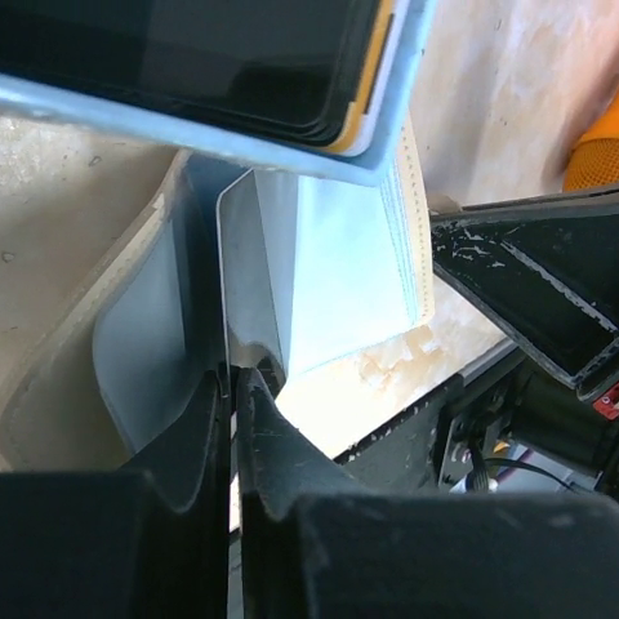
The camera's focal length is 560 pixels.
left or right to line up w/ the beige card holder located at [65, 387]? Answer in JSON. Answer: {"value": "left"}
